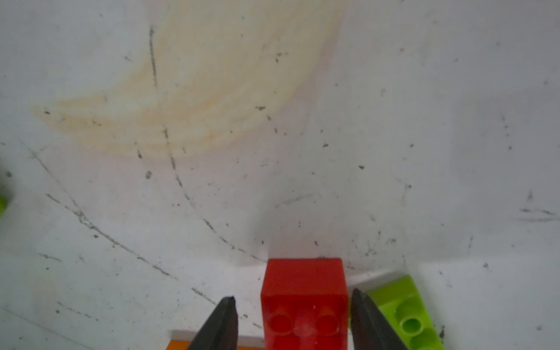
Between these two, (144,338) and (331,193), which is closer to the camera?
(331,193)

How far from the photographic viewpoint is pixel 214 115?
95 mm

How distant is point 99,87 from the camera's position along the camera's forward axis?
0.316ft

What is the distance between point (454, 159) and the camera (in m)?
0.090

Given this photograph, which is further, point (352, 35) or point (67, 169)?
point (67, 169)

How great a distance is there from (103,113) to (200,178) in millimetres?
43

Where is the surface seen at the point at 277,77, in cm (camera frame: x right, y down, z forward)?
(-0.1, -3.2, 8.8)

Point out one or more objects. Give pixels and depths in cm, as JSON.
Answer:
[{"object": "red square brick", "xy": [304, 321], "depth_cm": 9.1}]

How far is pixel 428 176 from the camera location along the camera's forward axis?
0.093 meters

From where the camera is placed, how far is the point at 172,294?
12.3cm

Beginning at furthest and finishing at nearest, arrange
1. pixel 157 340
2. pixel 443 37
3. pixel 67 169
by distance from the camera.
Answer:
pixel 157 340
pixel 67 169
pixel 443 37

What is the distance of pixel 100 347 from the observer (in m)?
0.138

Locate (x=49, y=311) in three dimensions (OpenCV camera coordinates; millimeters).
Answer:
(-114, 63, 134)

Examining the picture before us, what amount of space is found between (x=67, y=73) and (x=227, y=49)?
6.1 cm

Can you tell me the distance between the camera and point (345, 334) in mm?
91

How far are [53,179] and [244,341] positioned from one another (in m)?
0.108

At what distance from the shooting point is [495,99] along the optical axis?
83 millimetres
